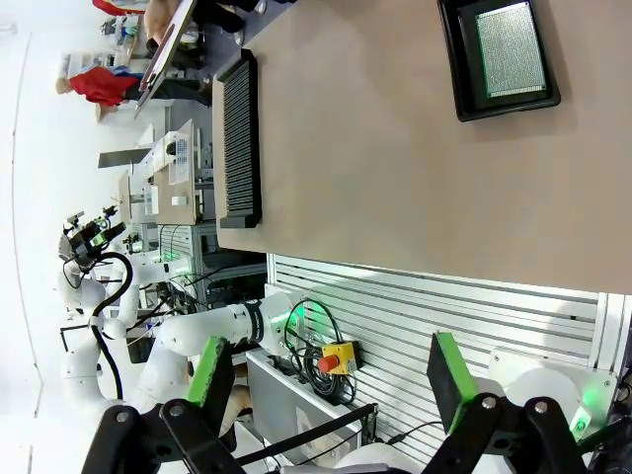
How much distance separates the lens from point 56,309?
3682 millimetres

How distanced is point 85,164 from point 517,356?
4.788 meters

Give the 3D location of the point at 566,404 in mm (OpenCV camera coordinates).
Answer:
(379, 245, 405)

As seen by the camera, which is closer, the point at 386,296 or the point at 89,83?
the point at 386,296

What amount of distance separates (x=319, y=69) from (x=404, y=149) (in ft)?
0.920

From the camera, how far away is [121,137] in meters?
4.023

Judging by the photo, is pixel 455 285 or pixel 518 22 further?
pixel 455 285

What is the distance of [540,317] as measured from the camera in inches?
19.30

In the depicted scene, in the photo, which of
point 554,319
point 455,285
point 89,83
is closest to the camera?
point 554,319

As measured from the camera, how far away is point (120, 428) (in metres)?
0.083

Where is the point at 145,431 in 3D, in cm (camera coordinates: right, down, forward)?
(-5.4, 5.9, 9.2)

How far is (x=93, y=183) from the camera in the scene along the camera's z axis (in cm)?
386.0

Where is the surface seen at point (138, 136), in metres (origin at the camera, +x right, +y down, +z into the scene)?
(-2.375, -1.421, 4.156)

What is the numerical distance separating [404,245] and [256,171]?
48.4 centimetres

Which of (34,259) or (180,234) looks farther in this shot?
(34,259)

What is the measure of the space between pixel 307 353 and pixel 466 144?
30.57 inches

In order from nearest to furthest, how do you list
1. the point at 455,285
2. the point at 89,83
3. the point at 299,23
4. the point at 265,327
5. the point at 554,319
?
the point at 554,319
the point at 455,285
the point at 299,23
the point at 265,327
the point at 89,83

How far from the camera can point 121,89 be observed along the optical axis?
2.665 metres

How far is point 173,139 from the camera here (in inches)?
75.89

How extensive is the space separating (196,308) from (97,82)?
2267mm

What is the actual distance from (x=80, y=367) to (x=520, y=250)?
1.024 m

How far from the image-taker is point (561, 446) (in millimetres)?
68

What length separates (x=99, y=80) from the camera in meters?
2.509
